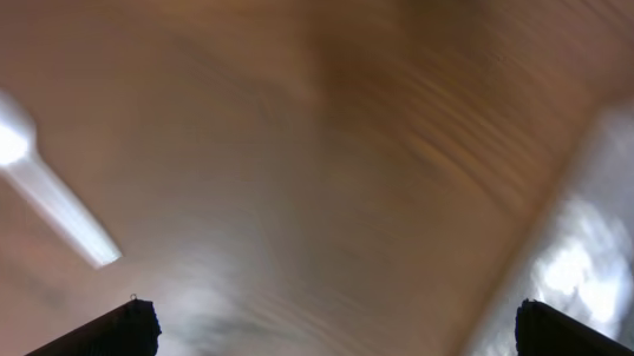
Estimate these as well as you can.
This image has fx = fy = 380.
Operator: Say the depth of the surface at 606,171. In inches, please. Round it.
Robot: 13 inches.
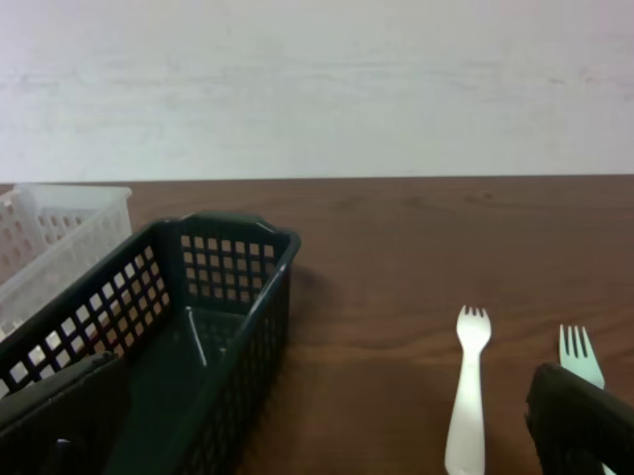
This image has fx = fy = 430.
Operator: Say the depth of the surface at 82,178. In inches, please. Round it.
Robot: 25 inches.
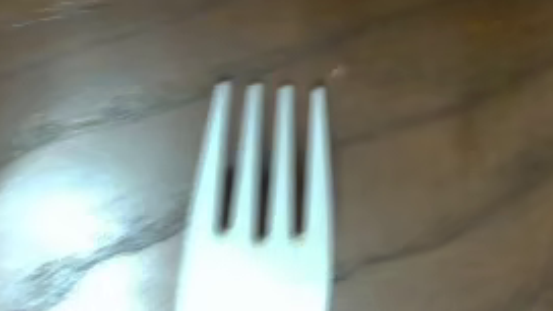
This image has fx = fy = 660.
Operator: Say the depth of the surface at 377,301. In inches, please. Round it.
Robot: 5 inches.
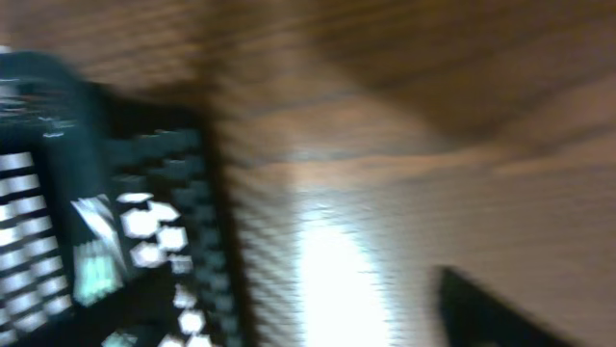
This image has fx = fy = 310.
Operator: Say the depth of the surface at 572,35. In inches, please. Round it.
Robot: 5 inches.
